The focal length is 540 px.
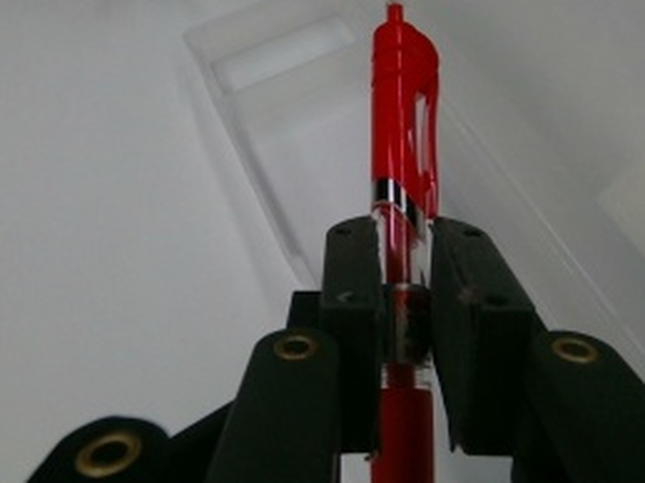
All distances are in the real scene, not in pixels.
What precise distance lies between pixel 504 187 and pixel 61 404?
0.167 metres

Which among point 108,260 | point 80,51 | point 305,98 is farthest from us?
point 80,51

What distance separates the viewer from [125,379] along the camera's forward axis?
0.181m

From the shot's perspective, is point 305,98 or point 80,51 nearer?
point 305,98

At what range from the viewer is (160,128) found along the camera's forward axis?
0.227 meters

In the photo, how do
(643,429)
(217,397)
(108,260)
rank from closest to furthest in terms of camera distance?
(643,429) < (217,397) < (108,260)

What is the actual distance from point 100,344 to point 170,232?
4.5cm

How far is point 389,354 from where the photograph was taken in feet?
0.292

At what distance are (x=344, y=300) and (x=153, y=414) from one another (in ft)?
0.408

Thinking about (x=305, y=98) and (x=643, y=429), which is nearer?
(x=643, y=429)

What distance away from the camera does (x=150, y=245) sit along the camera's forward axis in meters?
0.202

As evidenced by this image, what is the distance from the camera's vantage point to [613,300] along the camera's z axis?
0.169 meters

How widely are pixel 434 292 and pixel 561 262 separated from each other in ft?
0.346

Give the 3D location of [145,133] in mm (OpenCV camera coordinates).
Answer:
(-73, -45, 226)

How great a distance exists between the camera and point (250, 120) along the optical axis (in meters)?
0.221

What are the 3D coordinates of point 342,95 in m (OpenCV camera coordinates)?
(0.008, -0.060, 0.221)

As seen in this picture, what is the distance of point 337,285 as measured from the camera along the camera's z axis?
7.8 centimetres

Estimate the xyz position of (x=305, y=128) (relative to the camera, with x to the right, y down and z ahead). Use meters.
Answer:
(-0.007, -0.045, 0.216)

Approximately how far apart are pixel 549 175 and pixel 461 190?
0.031 m

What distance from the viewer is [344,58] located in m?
0.228

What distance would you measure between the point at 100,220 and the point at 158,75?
73 millimetres

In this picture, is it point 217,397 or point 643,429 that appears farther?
point 217,397

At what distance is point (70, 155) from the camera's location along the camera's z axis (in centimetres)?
22.6
